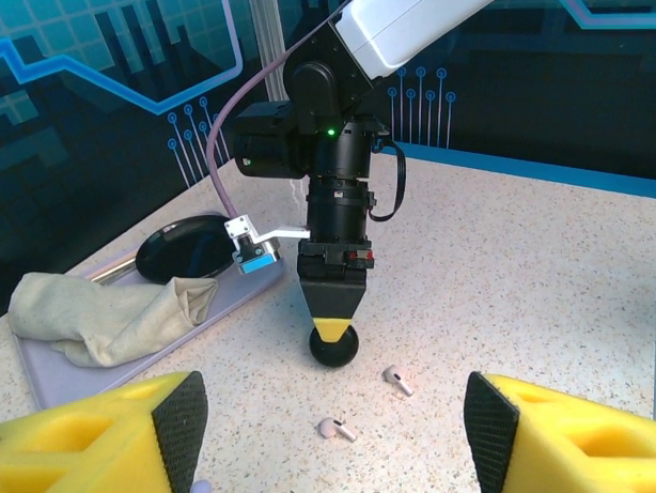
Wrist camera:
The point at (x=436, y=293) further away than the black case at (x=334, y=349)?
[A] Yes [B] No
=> A
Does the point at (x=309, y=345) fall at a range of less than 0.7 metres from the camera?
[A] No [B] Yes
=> B
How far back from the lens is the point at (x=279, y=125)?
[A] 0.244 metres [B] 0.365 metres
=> B
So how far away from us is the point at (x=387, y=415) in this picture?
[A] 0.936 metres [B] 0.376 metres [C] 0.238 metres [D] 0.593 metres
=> B
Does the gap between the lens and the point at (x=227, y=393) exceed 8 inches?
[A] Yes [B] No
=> A
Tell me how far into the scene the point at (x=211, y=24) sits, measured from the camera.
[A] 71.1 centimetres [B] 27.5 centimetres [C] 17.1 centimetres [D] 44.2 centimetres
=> A
